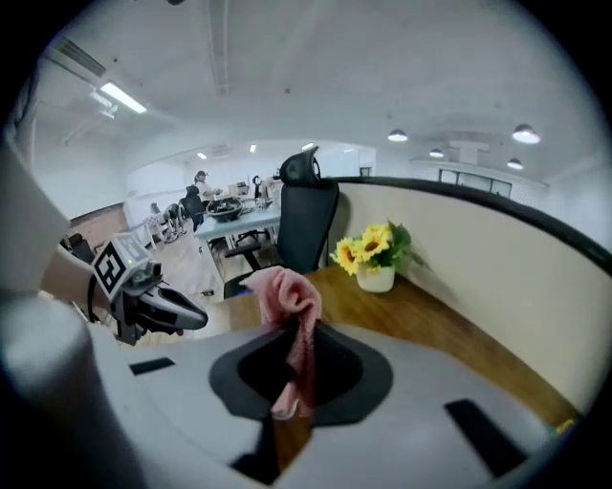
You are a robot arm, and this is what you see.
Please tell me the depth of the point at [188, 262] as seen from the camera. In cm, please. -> It's about 216 centimeters away.
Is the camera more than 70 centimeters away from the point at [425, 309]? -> No
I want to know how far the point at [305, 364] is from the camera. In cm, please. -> The camera is 10 centimeters from the point at [305, 364].
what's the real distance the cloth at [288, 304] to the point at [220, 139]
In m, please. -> That's roughly 4.15 meters.
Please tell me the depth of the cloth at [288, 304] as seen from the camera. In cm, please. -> About 10 centimeters from the camera.
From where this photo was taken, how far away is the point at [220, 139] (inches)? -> The depth is 104 inches.
